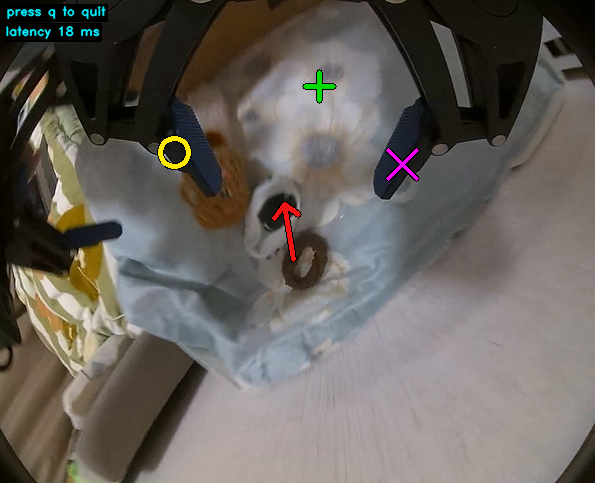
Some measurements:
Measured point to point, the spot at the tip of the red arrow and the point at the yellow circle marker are 9.6 centimeters apart.
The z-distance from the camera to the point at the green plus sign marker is 12.9 centimeters.
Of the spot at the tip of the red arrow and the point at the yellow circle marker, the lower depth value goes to the point at the yellow circle marker.
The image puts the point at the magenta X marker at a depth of 7.8 centimeters.
